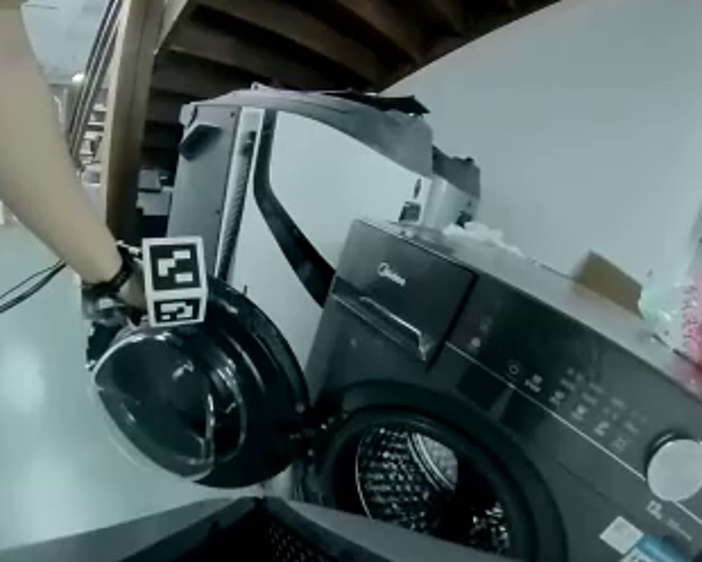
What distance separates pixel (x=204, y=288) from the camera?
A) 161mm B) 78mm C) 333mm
C
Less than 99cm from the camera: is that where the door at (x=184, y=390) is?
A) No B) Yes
B
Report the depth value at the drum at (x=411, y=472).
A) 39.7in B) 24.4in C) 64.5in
B
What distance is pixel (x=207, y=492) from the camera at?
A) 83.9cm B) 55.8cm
A
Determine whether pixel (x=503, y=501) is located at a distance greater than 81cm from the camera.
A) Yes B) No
B
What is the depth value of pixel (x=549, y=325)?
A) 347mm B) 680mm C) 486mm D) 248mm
A
